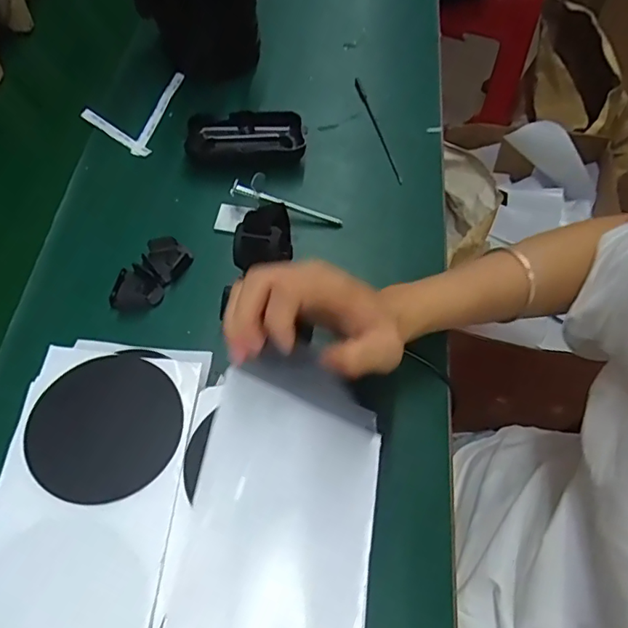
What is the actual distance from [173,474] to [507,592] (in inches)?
9.87

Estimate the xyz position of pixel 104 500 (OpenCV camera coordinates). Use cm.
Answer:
(-12.5, 11.1, 31.2)

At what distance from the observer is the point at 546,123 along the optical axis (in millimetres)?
1016

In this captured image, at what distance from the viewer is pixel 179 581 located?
0.289 metres

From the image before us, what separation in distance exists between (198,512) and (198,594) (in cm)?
4.2

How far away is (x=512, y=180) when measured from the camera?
1148mm

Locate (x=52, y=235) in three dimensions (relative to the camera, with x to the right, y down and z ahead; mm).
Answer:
(-230, -69, 461)

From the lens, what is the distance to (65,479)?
31.8cm

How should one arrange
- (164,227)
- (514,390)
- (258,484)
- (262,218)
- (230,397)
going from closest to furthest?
1. (258,484)
2. (230,397)
3. (262,218)
4. (164,227)
5. (514,390)

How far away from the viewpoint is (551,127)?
3.347 ft

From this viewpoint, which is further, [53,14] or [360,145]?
[53,14]

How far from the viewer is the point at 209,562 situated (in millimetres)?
290

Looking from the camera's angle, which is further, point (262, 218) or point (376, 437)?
point (262, 218)

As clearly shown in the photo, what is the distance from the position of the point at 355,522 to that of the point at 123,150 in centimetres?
41.2

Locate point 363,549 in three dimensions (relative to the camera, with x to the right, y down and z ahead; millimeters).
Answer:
(27, 131, 293)

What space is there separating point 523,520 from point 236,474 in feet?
0.760

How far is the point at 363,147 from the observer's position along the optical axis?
52.5cm

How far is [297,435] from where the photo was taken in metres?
0.306

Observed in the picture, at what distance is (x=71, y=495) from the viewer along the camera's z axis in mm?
313

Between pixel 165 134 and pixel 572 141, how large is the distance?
2.771ft

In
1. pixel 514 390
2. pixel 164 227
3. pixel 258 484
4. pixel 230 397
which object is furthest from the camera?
pixel 514 390

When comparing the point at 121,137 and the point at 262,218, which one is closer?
the point at 262,218

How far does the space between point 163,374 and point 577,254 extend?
1.030 feet
